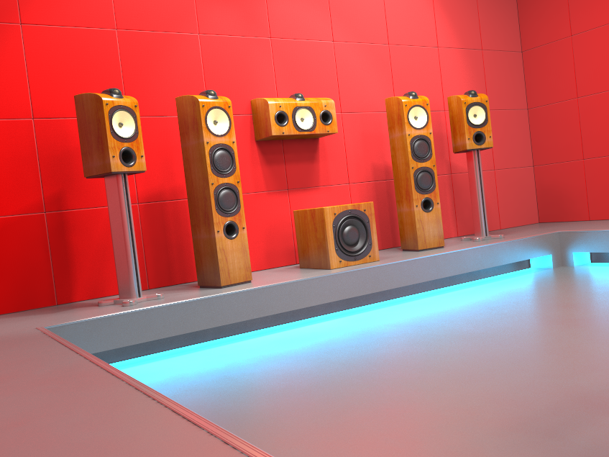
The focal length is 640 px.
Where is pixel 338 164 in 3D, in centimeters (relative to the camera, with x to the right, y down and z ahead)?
(24, -45, 445)

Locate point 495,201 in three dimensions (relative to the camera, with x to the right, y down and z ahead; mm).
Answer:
(1588, -228, 5257)

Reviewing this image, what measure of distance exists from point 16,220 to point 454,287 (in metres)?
2.60

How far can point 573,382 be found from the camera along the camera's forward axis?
6.31 ft

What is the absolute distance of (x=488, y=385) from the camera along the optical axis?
2.00 meters

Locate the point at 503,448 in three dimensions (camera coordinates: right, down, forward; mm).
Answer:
(476, 525, 1507)

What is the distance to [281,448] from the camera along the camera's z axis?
1.69 meters

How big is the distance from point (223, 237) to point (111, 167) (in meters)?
0.67

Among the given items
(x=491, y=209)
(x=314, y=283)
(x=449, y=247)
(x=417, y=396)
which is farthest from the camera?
(x=491, y=209)

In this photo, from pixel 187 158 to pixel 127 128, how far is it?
0.40 metres

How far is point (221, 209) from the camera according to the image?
3378 millimetres

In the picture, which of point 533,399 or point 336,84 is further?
point 336,84

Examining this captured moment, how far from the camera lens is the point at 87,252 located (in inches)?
140

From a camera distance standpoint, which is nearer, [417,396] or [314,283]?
[417,396]

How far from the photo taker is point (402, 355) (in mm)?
2511

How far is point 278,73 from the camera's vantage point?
4222mm

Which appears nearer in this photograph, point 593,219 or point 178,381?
point 178,381

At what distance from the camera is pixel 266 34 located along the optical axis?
4.18m

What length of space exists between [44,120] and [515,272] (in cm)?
316

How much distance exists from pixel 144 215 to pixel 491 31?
11.0 feet

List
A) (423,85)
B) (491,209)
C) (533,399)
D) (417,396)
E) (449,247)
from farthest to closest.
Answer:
1. (491,209)
2. (423,85)
3. (449,247)
4. (417,396)
5. (533,399)

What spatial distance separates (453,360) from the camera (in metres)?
2.34

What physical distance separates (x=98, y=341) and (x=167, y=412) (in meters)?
1.64
